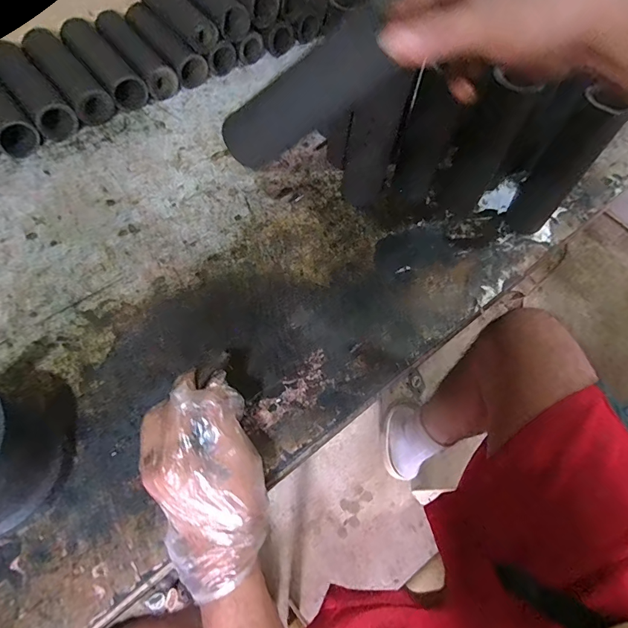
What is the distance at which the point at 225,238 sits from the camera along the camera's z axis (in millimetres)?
516

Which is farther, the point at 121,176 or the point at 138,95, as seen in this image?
the point at 138,95

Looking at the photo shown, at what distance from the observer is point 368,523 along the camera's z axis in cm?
85.2

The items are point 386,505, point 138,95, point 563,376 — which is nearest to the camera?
point 563,376

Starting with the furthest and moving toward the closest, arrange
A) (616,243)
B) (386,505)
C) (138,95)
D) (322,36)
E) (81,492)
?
(616,243) → (386,505) → (322,36) → (138,95) → (81,492)

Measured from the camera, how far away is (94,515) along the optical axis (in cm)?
34.7

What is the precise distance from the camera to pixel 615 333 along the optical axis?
3.389ft

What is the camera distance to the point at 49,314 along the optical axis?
0.448 metres

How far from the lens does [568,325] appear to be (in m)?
1.063

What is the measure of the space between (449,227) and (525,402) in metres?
0.248

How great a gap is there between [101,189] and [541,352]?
0.619 m

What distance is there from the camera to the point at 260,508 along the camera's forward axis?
11.89 inches

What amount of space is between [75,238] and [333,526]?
730 mm

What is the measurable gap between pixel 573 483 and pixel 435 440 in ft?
1.056

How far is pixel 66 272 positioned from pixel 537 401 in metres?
0.592

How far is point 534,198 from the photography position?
0.595 meters

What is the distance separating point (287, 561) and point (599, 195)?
0.865 metres

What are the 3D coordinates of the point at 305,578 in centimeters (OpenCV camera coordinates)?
(-1.6, 52.9, 79.3)

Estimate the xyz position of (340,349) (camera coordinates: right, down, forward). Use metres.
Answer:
(0.030, 0.040, 0.446)

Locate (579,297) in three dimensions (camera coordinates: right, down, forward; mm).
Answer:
(705, -44, 1055)

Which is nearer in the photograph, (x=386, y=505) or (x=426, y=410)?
(x=426, y=410)

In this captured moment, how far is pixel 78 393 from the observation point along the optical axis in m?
0.401

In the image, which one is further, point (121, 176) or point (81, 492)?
point (121, 176)
